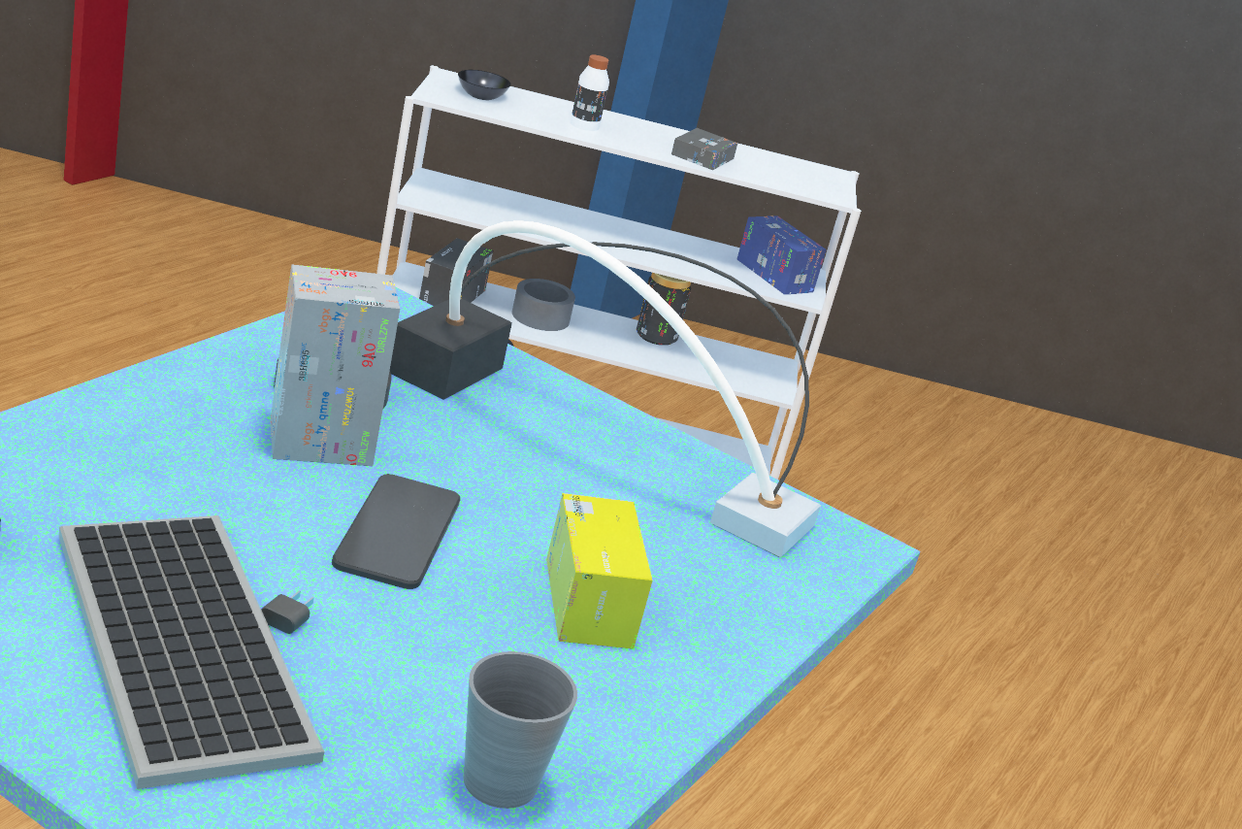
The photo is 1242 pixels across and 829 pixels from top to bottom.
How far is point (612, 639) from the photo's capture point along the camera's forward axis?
53.74 inches

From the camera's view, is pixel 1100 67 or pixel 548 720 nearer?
pixel 548 720

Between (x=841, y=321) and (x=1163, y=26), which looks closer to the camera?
(x=1163, y=26)

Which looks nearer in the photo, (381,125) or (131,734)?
(131,734)

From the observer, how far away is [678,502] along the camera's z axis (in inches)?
63.02

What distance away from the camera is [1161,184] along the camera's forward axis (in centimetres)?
390.5

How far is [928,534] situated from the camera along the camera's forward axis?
3.502m

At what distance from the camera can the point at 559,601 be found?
4.518 ft

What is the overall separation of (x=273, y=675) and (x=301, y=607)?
88mm

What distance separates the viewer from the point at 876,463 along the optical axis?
3.736 meters

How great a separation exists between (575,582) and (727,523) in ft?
0.900

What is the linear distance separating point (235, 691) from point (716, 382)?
0.533 metres

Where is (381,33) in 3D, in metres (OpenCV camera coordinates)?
(-0.575, -0.916, 3.951)

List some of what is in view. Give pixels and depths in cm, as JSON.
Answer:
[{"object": "charger", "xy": [286, 613], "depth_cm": 128.7}, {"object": "phone", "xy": [397, 531], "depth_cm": 143.5}]

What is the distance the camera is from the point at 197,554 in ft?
4.352

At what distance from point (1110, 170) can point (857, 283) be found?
0.658 m

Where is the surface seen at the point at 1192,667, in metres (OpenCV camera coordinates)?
(1.138, 0.503, 3.268)

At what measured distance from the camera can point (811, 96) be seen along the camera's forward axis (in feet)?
12.807
